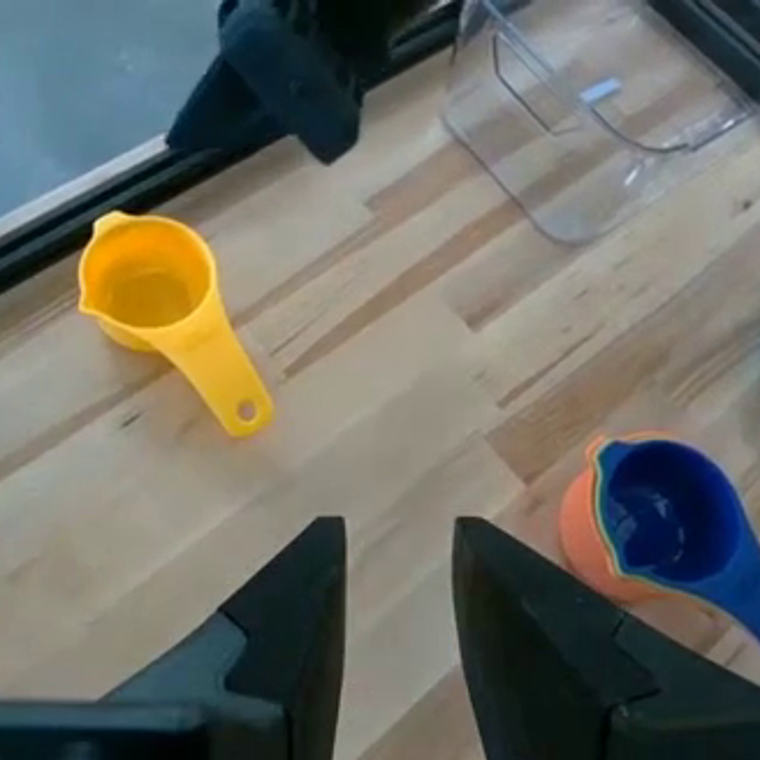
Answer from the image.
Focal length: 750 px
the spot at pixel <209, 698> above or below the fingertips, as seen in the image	below
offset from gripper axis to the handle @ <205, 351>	left by 8.3 cm / down by 4.3 cm
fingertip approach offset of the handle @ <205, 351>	28.6 cm
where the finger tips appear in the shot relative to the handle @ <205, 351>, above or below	below
